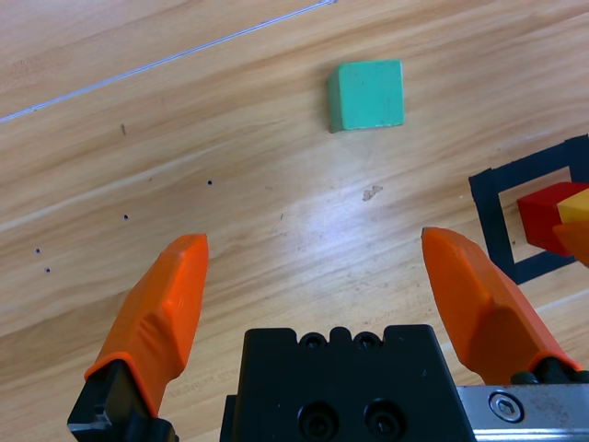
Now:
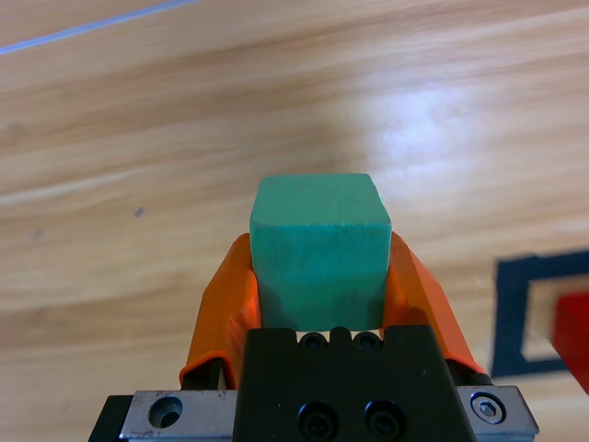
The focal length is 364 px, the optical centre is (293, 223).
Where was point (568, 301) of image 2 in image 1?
[526, 200]
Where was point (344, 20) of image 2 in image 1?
[338, 33]
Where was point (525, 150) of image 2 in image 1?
[461, 96]
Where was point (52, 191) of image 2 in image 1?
[143, 178]
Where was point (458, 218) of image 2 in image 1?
[435, 150]
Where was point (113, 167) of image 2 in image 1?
[192, 149]
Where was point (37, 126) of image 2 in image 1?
[137, 127]
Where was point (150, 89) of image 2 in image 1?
[220, 90]
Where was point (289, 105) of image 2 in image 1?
[312, 88]
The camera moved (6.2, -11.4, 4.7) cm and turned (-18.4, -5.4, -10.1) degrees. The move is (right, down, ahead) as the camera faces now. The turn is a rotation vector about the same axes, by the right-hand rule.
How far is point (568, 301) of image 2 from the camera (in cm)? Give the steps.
Match in image 1: (526, 200)
Lens distortion: small
Without the rotation = (526, 200) rotated by (18.4, 5.4, 10.1) degrees = (605, 122)
Shift in y = 122 - 301 = -179 px
Pixels from centre = 122 - 223 = -101 px
Depth = (focal length * move down - pixels from centre * move ahead) / shift = (364 * (-11.4) - (-101) * 4.7) / (-179) = (-4149.6 - (-474.7)) / (-179) = -3674.9 / (-179) = 20.5 cm
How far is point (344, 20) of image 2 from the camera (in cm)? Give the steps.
Match in image 1: (338, 33)
Lens distortion: small
Without the rotation = (338, 33) rotated by (18.4, 5.4, 10.1) degrees = (446, -141)
Shift in y = -141 - 20 = -161 px
Pixels from centre = -141 - 223 = -364 px
Depth = (focal length * move down - pixels from centre * move ahead) / shift = (364 * (-11.4) - (-364) * 4.7) / (-161) = (-4149.6 - (-1710.8)) / (-161) = -2438.8 / (-161) = 15.1 cm
